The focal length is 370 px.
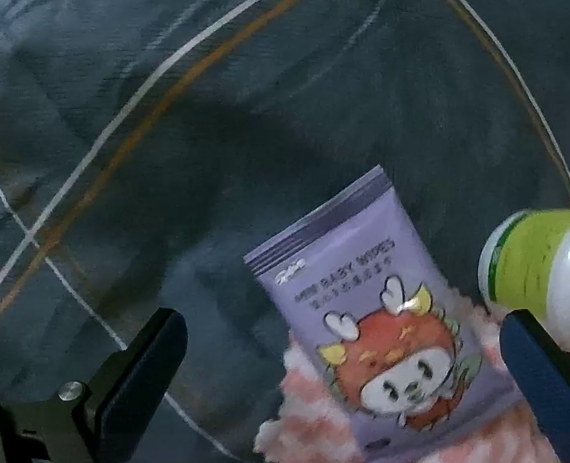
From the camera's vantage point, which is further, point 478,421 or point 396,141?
point 396,141

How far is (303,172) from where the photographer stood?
0.456 feet

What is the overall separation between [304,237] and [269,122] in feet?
0.15

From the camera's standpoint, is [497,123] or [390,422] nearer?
[390,422]

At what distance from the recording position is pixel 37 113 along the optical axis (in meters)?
0.12

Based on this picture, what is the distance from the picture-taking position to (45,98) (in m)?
0.12

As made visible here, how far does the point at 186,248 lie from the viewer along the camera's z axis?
14.1cm

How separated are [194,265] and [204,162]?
3.9 centimetres

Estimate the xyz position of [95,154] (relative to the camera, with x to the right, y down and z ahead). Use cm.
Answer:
(-7.5, -2.8, 13.1)

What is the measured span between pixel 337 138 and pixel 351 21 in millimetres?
50

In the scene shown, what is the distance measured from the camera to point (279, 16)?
12.9 cm

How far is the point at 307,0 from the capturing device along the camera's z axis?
0.13 metres

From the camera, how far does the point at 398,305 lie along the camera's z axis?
0.389 feet

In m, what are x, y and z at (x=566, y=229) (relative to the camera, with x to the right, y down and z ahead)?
(0.095, 0.001, 0.100)

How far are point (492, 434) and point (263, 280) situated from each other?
11.0cm

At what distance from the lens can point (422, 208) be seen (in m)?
0.14

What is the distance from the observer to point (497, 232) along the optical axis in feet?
0.47

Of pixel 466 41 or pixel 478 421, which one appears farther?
pixel 466 41

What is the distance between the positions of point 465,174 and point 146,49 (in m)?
0.14

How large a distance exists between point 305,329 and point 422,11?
0.463ft

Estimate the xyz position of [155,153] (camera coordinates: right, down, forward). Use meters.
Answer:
(-0.050, -0.029, 0.133)
